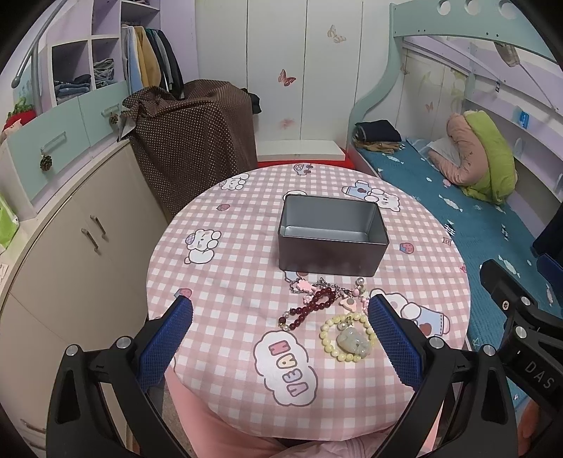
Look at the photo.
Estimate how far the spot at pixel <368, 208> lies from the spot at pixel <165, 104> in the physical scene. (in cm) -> 96 cm.
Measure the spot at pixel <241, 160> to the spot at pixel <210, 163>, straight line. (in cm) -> 19 cm.
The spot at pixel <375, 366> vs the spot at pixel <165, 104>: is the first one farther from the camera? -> No.
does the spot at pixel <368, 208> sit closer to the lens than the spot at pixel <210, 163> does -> Yes.
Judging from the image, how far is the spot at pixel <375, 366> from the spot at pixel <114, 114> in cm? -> 120 cm.
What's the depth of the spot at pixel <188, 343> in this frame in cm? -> 23 cm.
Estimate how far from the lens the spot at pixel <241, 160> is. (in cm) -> 100 cm.
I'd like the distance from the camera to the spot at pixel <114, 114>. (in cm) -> 64 cm.
